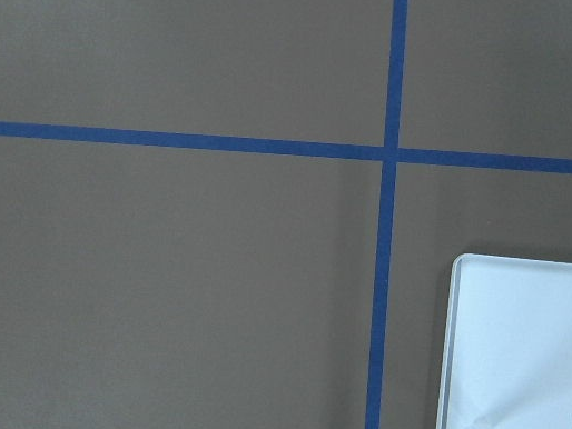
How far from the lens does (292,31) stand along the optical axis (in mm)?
365

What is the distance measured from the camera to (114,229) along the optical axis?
0.371m

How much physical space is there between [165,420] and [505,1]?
1.242ft

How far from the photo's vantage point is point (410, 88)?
0.359 meters

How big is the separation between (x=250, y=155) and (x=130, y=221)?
97mm

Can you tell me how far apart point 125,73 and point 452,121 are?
0.762ft

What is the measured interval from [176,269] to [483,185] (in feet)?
0.732

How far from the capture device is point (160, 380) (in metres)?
0.368

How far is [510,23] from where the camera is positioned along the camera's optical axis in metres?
0.355

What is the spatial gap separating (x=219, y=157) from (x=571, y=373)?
28.7 cm

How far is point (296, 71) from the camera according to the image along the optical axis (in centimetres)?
36.4

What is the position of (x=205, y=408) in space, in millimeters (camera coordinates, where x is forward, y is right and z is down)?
(366, -57, 137)

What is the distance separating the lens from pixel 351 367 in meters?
0.360

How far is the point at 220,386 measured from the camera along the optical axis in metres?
0.365

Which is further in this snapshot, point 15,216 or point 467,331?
point 15,216

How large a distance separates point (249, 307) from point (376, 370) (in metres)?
0.099

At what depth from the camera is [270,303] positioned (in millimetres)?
364

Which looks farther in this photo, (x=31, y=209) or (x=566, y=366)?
(x=31, y=209)

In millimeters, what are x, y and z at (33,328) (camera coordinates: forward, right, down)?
(374, -178, 81)

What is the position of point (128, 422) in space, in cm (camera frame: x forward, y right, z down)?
(36.9, -11.1, 14.7)
